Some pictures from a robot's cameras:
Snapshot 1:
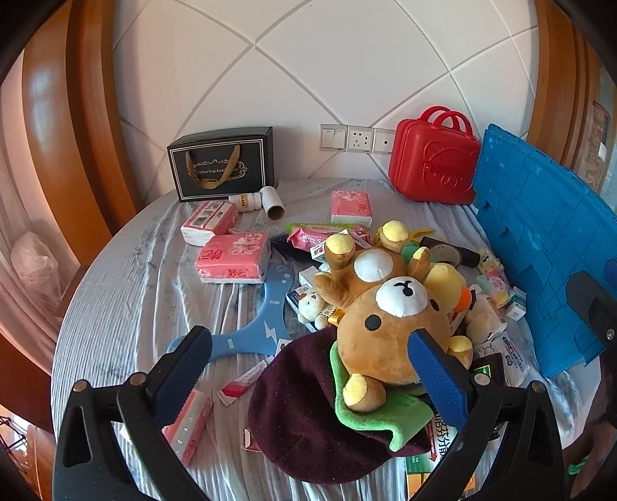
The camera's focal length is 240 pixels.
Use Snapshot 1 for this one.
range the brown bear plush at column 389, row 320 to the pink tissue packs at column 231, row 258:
26.6 cm
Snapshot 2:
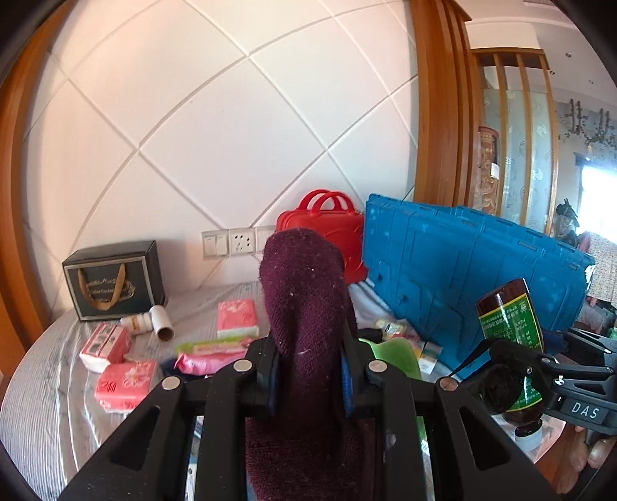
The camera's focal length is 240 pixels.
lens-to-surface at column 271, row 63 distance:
54.3 cm
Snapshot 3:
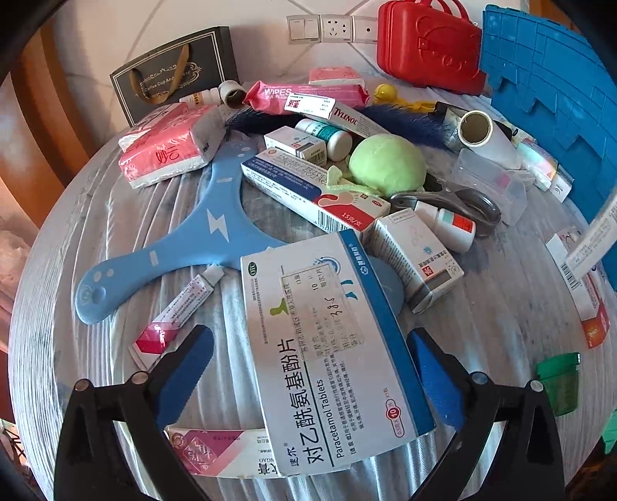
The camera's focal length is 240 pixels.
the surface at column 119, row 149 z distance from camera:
34.2 cm
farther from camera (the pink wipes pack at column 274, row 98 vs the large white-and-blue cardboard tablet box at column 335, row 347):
the pink wipes pack
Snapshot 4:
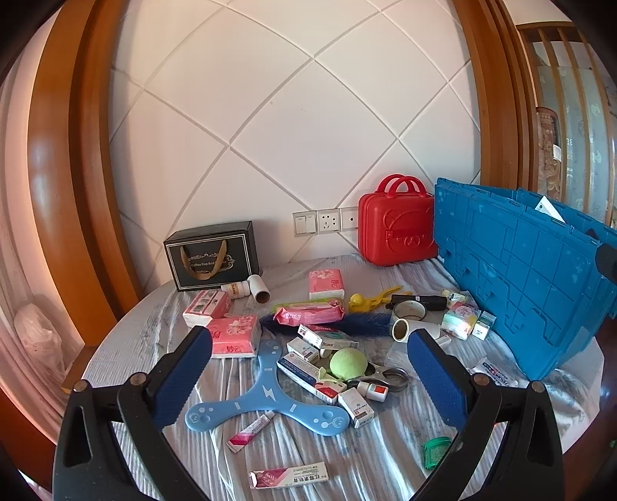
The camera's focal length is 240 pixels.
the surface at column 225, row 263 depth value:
68.6 cm
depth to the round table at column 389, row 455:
24.1 cm
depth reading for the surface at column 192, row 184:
69.1 cm
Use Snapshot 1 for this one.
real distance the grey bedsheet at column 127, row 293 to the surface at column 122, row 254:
14.6 cm
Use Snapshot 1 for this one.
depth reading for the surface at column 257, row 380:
25.6 cm
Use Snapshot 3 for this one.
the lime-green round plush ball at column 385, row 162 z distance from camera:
16.2 cm
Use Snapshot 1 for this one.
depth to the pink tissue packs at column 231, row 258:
36.8 cm
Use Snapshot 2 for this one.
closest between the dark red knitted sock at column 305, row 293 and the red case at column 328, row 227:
the dark red knitted sock
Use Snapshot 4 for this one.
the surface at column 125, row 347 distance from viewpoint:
45.9 cm
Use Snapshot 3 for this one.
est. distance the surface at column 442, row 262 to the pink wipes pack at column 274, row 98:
24.3 cm
